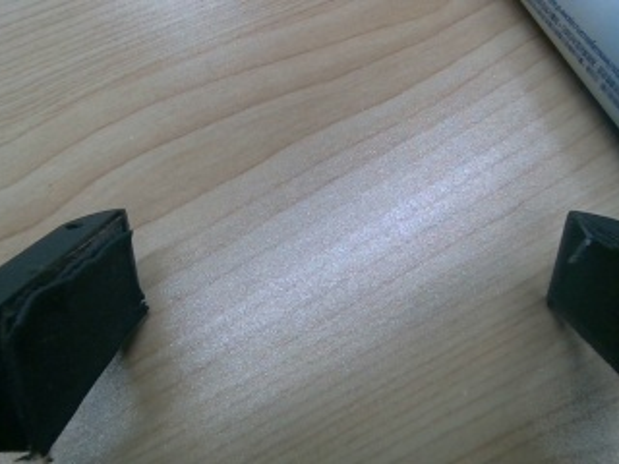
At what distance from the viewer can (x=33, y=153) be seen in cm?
11.4

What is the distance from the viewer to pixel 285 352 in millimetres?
96

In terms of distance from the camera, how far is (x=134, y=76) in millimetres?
124

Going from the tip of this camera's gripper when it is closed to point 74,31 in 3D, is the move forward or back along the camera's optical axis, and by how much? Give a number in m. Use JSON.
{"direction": "forward", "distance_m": 0.019}

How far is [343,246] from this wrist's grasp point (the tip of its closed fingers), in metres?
0.008

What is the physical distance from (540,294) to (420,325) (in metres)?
0.031

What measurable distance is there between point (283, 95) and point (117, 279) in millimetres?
70

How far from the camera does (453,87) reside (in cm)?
12.3

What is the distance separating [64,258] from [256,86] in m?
0.076

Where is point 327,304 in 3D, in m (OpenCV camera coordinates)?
(0.004, 0.017, 0.100)

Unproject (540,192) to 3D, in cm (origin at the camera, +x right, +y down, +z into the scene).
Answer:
(6.2, -1.1, 11.0)

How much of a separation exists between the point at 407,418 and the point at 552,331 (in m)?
0.040

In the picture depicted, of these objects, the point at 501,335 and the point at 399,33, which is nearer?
the point at 501,335

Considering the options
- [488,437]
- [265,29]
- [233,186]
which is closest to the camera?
[488,437]

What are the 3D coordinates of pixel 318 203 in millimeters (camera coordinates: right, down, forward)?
(2, -7, 109)

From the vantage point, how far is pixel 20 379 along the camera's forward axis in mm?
57

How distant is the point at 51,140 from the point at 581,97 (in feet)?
0.499

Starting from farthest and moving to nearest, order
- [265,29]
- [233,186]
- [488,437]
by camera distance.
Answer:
[265,29] > [233,186] > [488,437]

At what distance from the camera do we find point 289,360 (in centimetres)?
9.5

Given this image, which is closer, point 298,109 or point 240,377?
point 240,377

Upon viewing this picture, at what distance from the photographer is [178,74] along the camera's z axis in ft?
0.407

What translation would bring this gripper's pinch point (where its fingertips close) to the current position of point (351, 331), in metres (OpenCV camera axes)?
(-0.002, 0.021, -0.014)

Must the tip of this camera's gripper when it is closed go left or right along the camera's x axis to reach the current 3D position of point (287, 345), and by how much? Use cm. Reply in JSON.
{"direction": "left", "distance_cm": 1.7}

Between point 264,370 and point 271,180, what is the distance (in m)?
0.048

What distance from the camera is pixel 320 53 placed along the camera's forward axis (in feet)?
0.417

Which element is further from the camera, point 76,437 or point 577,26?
point 577,26

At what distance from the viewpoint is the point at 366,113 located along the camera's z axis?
11.9 cm
